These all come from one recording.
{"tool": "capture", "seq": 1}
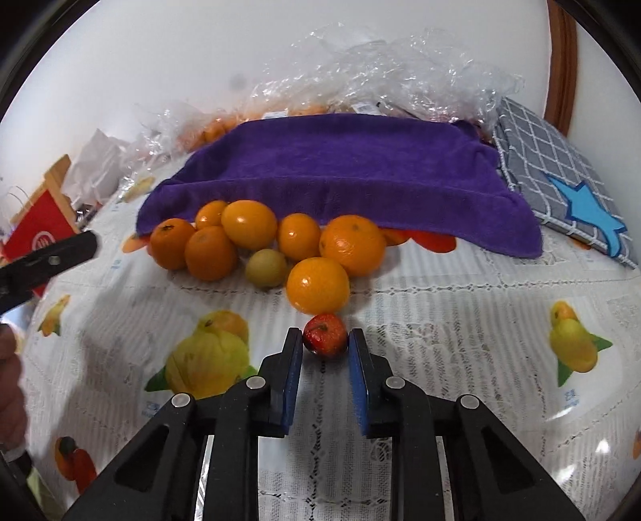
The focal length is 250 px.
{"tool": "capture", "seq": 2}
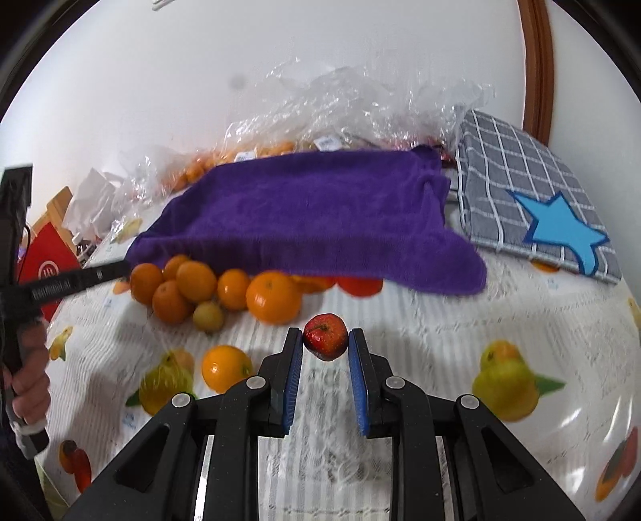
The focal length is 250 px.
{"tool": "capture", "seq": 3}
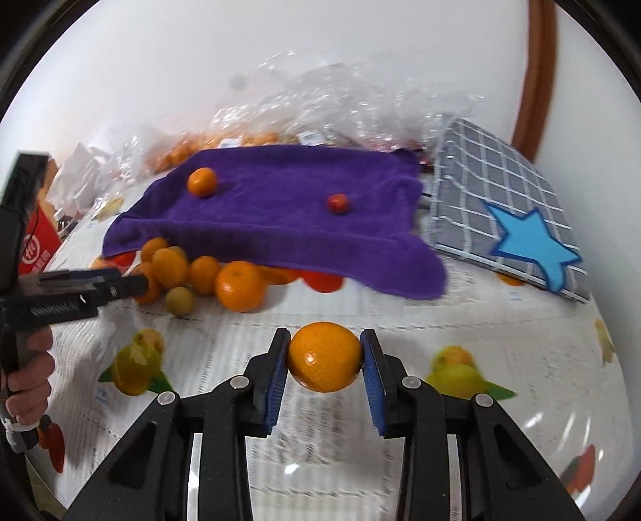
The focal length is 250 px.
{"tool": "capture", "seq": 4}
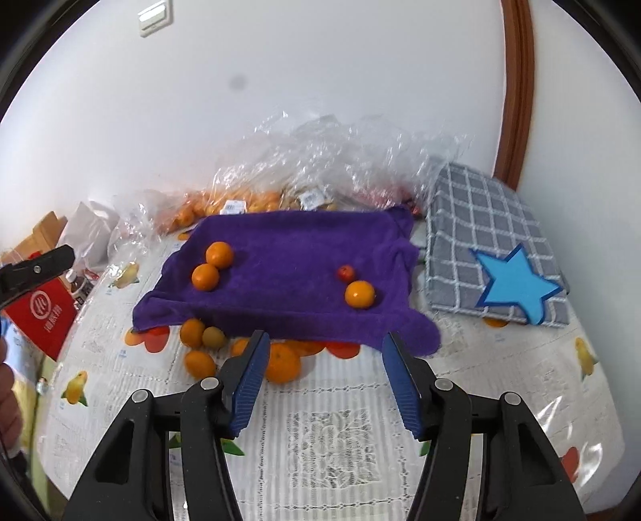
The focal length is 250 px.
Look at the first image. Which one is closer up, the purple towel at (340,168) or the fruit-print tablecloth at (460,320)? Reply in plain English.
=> Should be the fruit-print tablecloth.
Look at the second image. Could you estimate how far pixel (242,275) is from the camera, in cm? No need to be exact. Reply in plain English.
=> 19 centimetres or so.
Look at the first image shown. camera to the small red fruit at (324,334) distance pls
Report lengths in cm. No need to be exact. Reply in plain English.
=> Estimated at 11 centimetres.
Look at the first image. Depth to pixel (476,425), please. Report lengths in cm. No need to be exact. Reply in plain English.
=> Estimated at 5 centimetres.
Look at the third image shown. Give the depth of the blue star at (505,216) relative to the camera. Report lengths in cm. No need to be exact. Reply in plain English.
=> It's roughly 25 centimetres from the lens.
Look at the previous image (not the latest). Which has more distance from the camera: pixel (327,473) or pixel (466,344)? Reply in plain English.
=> Pixel (466,344), by depth.
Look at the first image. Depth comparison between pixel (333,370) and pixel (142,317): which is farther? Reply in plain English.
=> Pixel (142,317), I'd say.
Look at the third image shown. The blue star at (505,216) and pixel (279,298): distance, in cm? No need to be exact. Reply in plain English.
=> Around 29 centimetres.
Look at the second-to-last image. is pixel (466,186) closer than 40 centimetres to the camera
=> Yep.
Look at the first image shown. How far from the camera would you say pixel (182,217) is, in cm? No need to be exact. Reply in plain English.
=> Roughly 22 centimetres from the viewpoint.
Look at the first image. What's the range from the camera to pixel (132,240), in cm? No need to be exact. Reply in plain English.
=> Somewhere near 21 centimetres.
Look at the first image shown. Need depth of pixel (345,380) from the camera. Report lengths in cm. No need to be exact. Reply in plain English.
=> Pixel (345,380) sits about 12 centimetres away.
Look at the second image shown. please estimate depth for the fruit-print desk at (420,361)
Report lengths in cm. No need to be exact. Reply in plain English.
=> It's roughly 15 centimetres from the lens.
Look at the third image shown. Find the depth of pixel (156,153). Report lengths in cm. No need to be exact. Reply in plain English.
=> Its depth is about 36 centimetres.
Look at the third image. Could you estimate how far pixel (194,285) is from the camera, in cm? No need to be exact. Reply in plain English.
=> Pixel (194,285) sits about 19 centimetres away.
